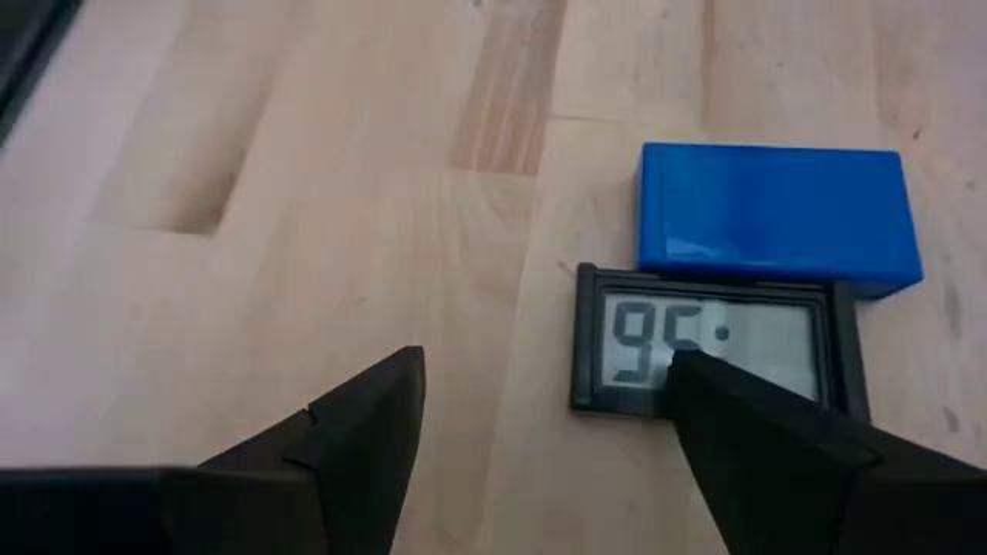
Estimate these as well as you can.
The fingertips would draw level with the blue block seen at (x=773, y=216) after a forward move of 0.021 m.
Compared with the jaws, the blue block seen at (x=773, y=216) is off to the right.
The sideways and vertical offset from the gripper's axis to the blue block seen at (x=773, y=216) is 0.056 m to the right and 0.028 m up.
